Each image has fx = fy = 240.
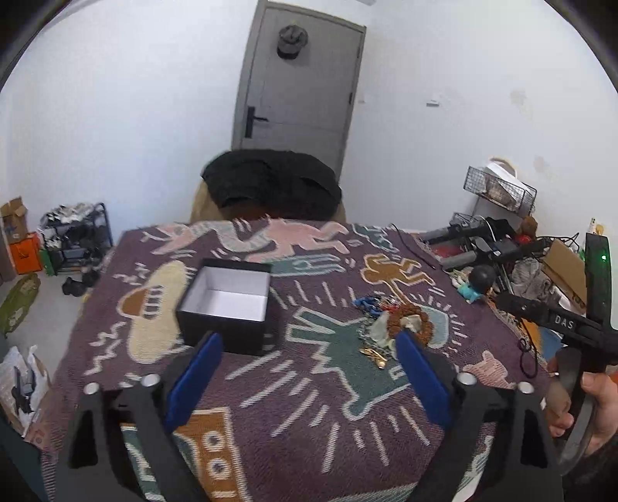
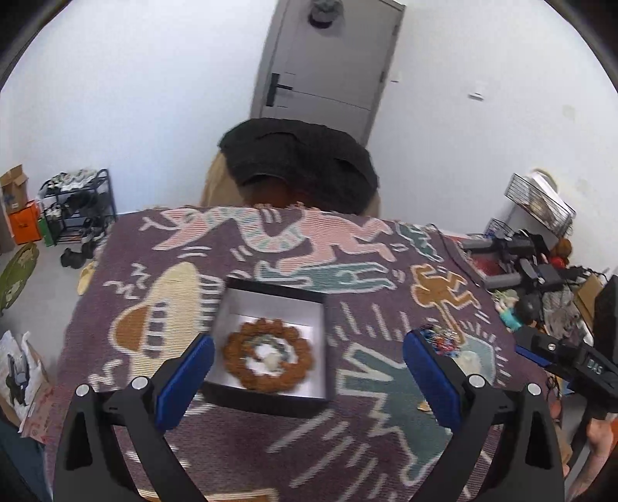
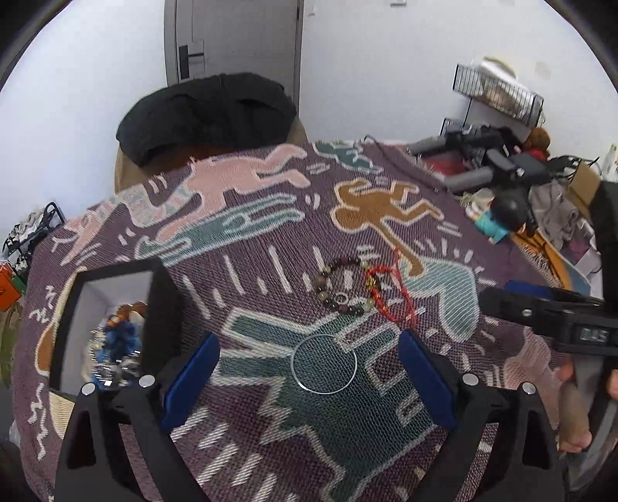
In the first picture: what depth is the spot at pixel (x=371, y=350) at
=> About 29.4 cm.
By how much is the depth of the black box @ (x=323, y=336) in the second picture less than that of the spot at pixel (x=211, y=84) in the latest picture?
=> 23.5 cm.
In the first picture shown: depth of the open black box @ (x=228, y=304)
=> About 33.1 cm.
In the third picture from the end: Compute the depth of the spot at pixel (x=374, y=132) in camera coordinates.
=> About 139.1 cm.
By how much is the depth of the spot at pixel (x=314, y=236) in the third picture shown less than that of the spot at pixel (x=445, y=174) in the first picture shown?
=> 67.5 cm.
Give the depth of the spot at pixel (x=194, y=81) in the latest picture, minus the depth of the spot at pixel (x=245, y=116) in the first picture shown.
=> -93.9 cm.
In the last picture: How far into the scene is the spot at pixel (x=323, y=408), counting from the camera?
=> About 14.9 cm.
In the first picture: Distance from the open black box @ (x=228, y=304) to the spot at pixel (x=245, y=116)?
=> About 154.3 cm.
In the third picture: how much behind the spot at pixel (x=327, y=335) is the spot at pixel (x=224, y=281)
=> About 3.1 cm.
